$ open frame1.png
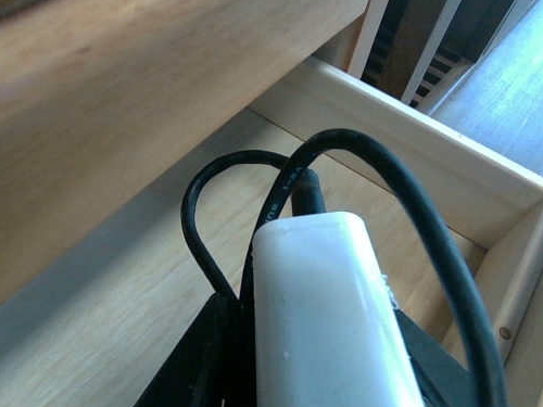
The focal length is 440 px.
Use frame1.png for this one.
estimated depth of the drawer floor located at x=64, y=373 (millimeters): 240
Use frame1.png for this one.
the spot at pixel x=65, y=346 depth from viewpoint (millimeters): 249
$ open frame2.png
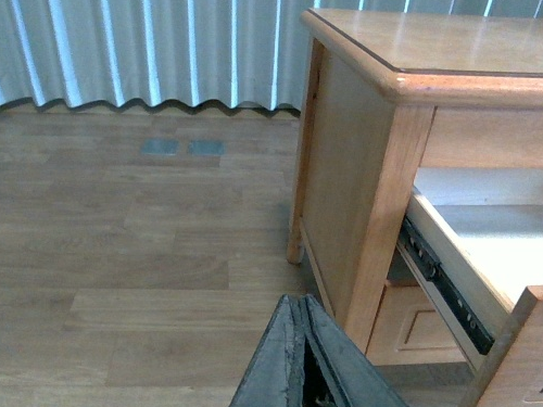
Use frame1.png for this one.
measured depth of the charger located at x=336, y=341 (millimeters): 66
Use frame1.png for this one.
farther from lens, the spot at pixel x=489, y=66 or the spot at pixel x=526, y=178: spot at pixel x=489, y=66
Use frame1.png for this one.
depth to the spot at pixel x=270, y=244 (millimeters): 82
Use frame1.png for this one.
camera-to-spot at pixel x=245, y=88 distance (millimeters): 206
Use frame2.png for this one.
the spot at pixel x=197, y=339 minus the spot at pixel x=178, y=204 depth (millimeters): -408
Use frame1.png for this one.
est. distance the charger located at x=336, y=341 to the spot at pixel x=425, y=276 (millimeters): 246
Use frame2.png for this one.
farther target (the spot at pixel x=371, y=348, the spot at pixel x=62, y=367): spot at pixel x=62, y=367
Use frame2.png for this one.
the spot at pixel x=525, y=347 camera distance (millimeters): 302
